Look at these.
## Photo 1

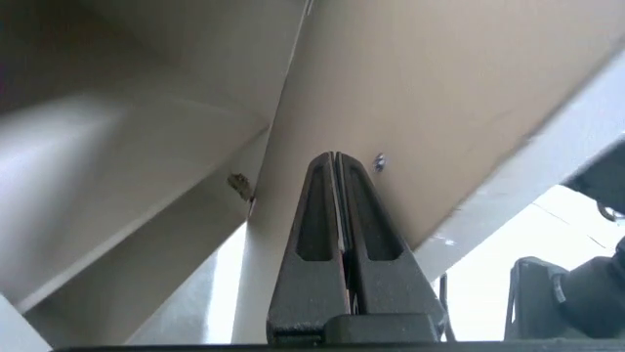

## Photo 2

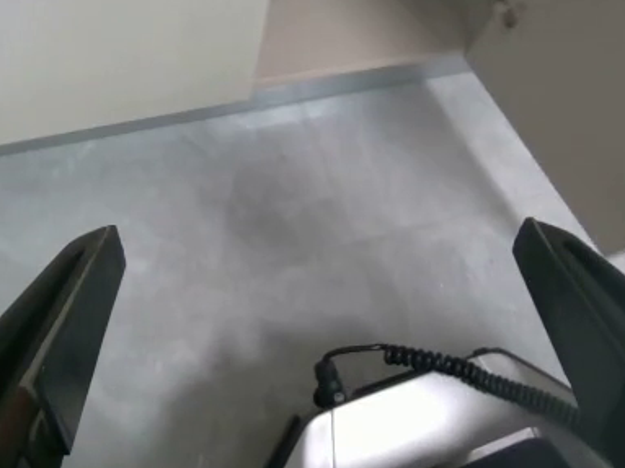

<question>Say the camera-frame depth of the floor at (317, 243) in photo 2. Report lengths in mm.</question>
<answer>About 851 millimeters</answer>
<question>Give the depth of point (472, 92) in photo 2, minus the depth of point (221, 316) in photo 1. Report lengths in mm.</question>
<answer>321 millimeters</answer>
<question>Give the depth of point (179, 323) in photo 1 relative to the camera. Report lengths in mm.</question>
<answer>About 664 millimeters</answer>
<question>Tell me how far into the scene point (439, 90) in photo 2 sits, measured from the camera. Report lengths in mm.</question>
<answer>About 1010 millimeters</answer>
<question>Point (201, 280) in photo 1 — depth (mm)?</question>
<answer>About 729 millimeters</answer>
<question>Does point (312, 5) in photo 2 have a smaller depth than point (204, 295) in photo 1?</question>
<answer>Nope</answer>
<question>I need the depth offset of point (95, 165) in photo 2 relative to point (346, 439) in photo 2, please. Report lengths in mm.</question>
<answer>About 273 millimeters</answer>
